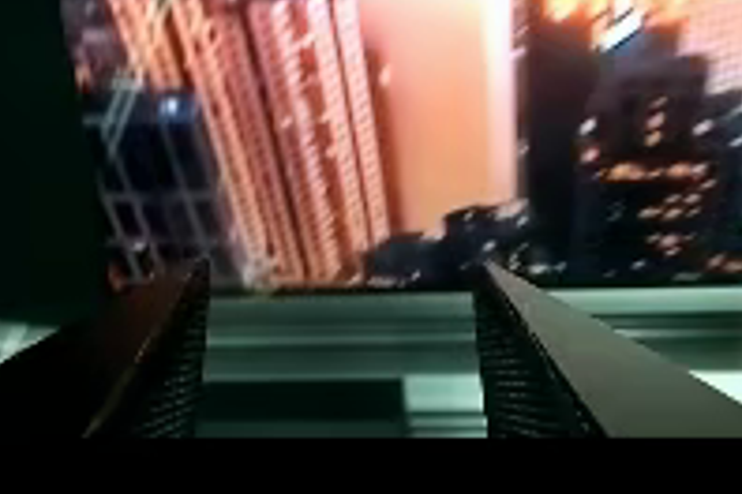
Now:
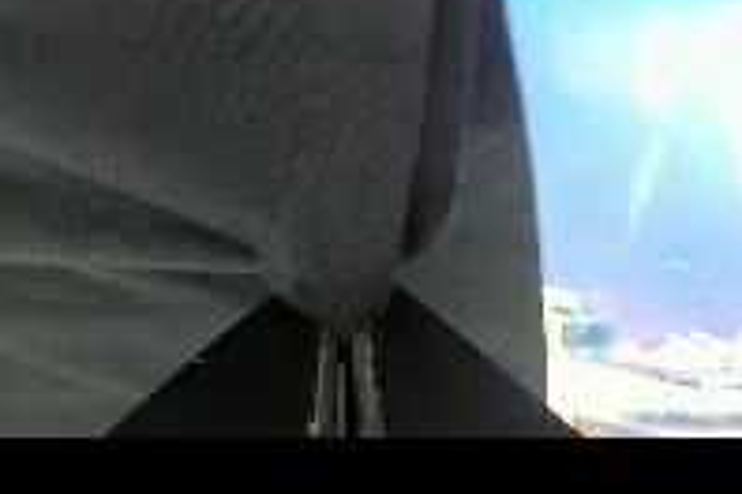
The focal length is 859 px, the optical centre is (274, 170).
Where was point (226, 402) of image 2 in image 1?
on the gripper
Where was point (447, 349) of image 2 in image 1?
on the gripper
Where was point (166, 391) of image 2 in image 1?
on the gripper
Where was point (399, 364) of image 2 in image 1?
on the gripper
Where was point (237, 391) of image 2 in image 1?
on the gripper
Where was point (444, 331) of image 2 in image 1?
on the gripper
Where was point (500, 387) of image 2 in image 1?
on the gripper
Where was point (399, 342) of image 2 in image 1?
on the gripper
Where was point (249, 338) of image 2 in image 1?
on the gripper
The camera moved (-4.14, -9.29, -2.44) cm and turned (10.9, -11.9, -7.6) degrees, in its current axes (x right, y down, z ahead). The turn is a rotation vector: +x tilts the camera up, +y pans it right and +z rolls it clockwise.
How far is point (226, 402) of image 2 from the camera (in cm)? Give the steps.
In image 1: it moves with the camera, so can't triangulate
Depth by eye ≈ 11.0 cm
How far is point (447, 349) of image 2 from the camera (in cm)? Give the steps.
In image 1: it moves with the camera, so can't triangulate
Depth by eye ≈ 12.8 cm
